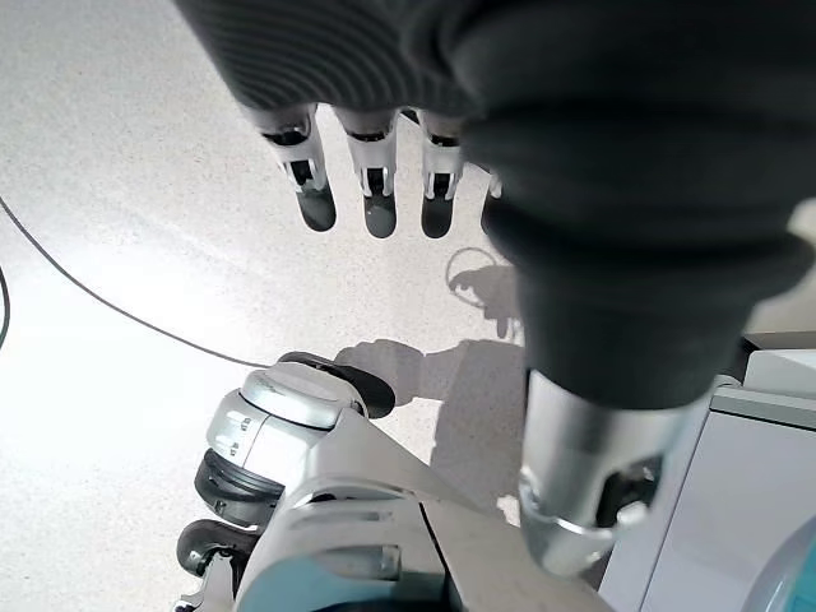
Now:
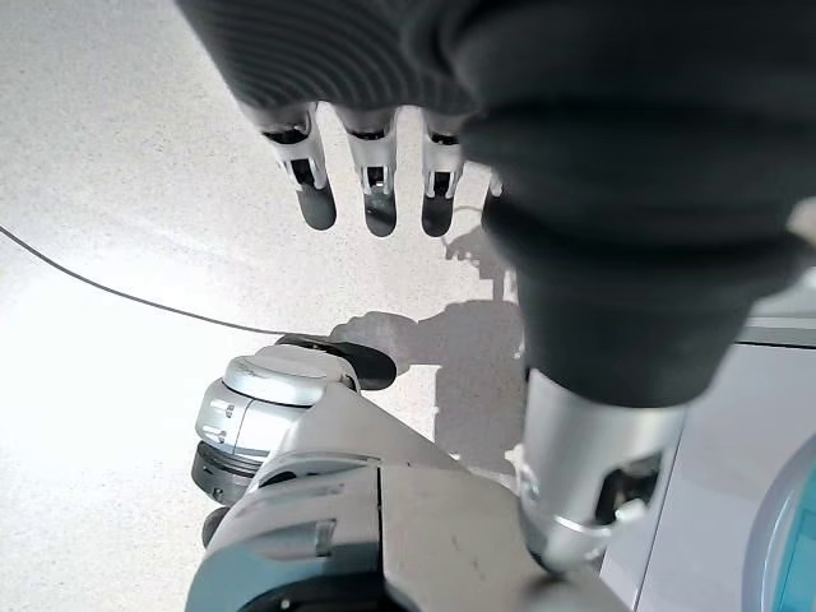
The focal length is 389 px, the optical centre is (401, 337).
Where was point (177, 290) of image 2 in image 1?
[193, 295]
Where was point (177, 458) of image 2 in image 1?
[166, 463]
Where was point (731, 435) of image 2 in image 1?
[727, 510]
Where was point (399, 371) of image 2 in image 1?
[398, 402]
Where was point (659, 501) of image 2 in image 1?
[649, 570]
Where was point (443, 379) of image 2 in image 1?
[442, 415]
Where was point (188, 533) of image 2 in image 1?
[162, 542]
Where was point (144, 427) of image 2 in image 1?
[137, 427]
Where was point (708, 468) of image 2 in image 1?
[701, 541]
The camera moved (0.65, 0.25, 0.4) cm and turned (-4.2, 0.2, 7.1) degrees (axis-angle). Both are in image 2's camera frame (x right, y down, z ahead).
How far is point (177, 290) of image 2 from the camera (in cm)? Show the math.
Same point in image 1: (193, 295)
Lens distortion: small
Corrected for the turn = (193, 295) rotated by (4.2, -0.2, -7.1) degrees = (184, 292)
Parallax in x = 184 - 177 = 7 px, too small to triangulate
Depth ~ 57.5 cm
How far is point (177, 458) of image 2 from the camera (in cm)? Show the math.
Same point in image 1: (166, 463)
Lens distortion: small
Corrected for the turn = (166, 463) rotated by (4.2, -0.2, -7.1) degrees = (185, 460)
Parallax in x = 185 - 177 = 8 px, too small to triangulate
Depth ~ 57.0 cm
